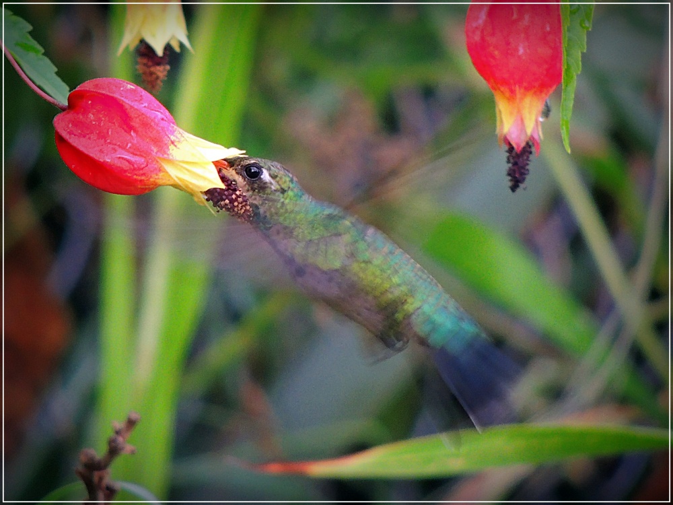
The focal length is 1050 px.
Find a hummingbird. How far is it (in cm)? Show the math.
Pixel: (368, 279)
Opposite edges: (217, 161), (511, 411)
Size in pixels = sqrt((511 - 217)^2 + (411 - 161)^2) = 386 px
Real size: about 8.8 cm
Distance = focal length * real size / size in pixels = 1050 * 8.8 / 386 = 23.9 cm
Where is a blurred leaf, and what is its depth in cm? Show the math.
Pixel: (481, 452)
Opposite edges: (259, 468), (666, 435)
Size in pixels = sqrt((666 - 259)^2 + (468 - 435)^2) = 408 px
Real size: about 10.7 cm
Distance = focal length * real size / size in pixels = 1050 * 10.7 / 408 = 27.5 cm
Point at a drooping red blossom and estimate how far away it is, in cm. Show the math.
Pixel: (132, 143)
Opposite edges: (58, 114), (221, 180)
Size in pixels = sqrt((221 - 58)^2 + (180 - 114)^2) = 176 px
Real size: about 3.6 cm
Distance = focal length * real size / size in pixels = 1050 * 3.6 / 176 = 21.5 cm
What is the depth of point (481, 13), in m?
0.217
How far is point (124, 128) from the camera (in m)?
0.219
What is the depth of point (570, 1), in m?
0.198
